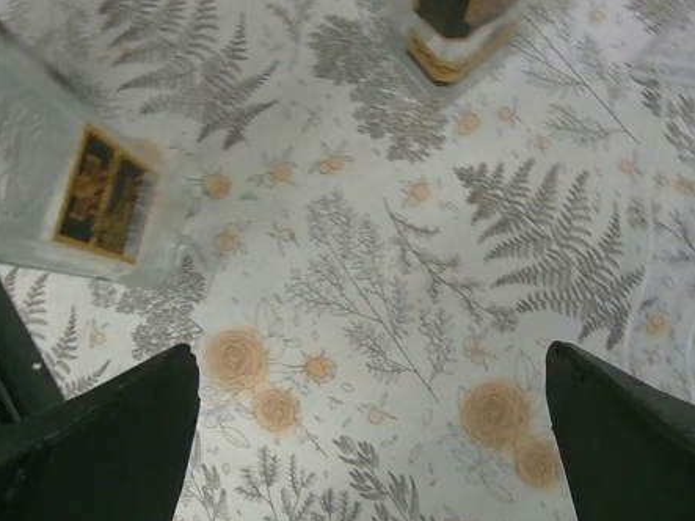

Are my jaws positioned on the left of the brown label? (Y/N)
N.

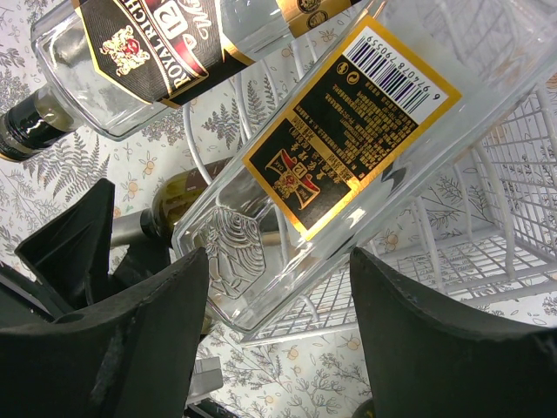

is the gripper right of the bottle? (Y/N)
Y.

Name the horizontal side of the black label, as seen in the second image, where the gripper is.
Right.

